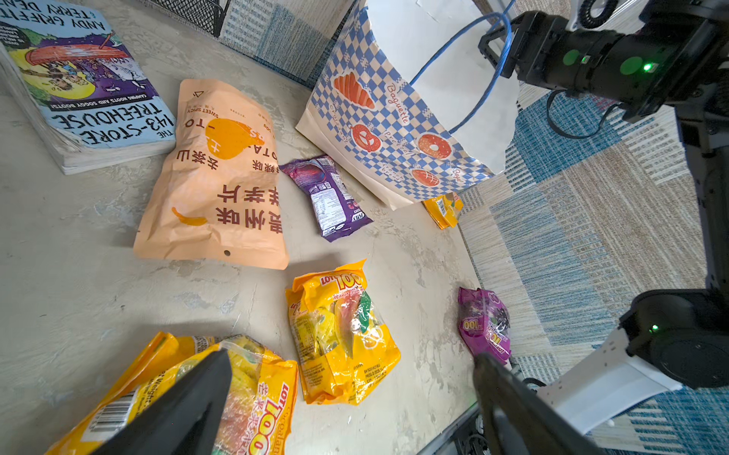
Q1. Scanning the photo from top to bottom, do you reach the book before the pale orange snack packet @ (213, 211)?
A1. Yes

Q2. In a re-render with exponential distance fog, which would show stronger contrast, the pale orange snack packet @ (213, 211) or the purple berry packet @ (340, 215)?
A2. The pale orange snack packet

Q3. To crop the book out of the photo while keeping the pale orange snack packet @ (213, 211), which edge should you trim from: top or bottom?
A3. Top

Q4. If the pale orange snack packet @ (213, 211) were picked up and set down right beside the purple berry packet @ (340, 215), would it have moved mostly toward the camera or away from the camera?
A4. Away from the camera

Q5. Trimming a strip off just one side edge, which side, right or left, would you crop to cut out the purple berry packet @ (340, 215) but keep the pale orange snack packet @ (213, 211)?
A5. Right

Q6. Is the x-value of the purple berry packet @ (340, 215) larger than that of the pale orange snack packet @ (213, 211) in the image?
A6. Yes

